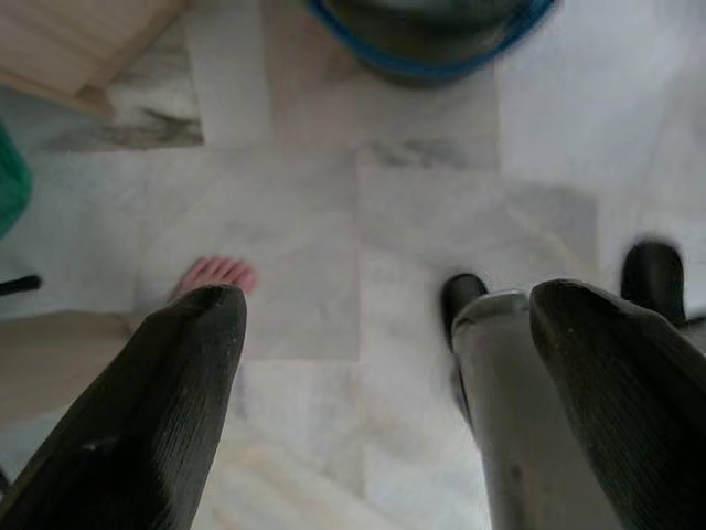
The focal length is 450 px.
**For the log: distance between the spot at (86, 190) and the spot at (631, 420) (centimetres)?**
Around 84.2 centimetres

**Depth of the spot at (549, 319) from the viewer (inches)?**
Around 3.6 inches

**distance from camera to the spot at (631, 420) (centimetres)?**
Around 6.6 centimetres

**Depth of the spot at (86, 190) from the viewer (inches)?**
Around 28.9 inches

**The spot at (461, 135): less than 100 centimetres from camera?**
Yes

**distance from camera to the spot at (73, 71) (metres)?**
Around 0.566 metres

